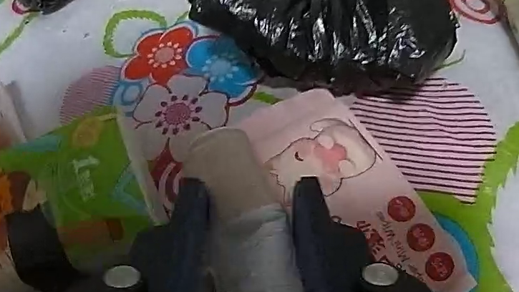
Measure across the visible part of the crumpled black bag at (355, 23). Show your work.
Physical span ≈ 10.2 cm
Opposite edges: (189, 16), (457, 28)
Span in the image = √((457 − 189)² + (28 − 16)²) = 268 px
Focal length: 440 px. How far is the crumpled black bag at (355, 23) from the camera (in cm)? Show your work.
Distance from the camera = focal length × physical span ÷ span in the image = 440 × 10.2 ÷ 268 = 16.7 cm
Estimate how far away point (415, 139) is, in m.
0.151
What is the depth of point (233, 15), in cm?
16.2
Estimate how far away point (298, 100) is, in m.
0.164
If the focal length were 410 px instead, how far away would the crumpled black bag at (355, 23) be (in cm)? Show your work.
Distance from the camera = focal length × physical span ÷ span in the image = 410 × 10.2 ÷ 268 = 15.6 cm
